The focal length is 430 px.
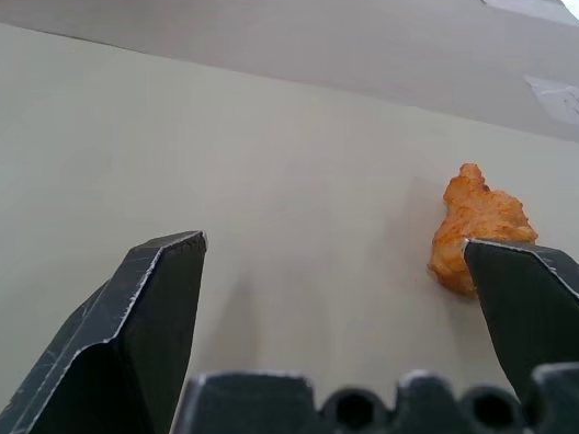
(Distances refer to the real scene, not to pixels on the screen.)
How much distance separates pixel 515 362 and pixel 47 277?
0.105m

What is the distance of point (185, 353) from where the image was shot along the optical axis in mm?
99

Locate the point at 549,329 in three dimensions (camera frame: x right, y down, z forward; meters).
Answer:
(0.044, 0.019, 0.070)

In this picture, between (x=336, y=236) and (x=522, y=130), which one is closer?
(x=336, y=236)

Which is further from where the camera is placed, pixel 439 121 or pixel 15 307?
pixel 439 121

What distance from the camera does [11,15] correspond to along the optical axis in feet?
0.635

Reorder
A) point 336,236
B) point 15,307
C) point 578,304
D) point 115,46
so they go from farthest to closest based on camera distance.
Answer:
1. point 115,46
2. point 336,236
3. point 15,307
4. point 578,304

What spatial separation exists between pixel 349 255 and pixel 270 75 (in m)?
0.104

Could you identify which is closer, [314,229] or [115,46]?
[314,229]

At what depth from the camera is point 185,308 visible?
9.4cm

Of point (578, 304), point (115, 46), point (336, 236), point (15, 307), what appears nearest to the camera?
point (578, 304)

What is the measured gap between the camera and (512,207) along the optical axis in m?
0.122

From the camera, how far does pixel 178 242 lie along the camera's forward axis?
87 mm

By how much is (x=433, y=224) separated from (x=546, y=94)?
0.157 metres

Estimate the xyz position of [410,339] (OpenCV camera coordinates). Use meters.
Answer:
(0.032, 0.032, 0.112)

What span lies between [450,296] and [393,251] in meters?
0.022

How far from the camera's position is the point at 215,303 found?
10.9 cm

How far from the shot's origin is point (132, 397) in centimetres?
6.2

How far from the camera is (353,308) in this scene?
0.386 ft

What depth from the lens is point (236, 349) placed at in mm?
101

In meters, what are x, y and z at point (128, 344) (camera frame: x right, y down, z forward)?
(-0.022, 0.018, 0.060)

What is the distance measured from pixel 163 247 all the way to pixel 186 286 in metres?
0.018
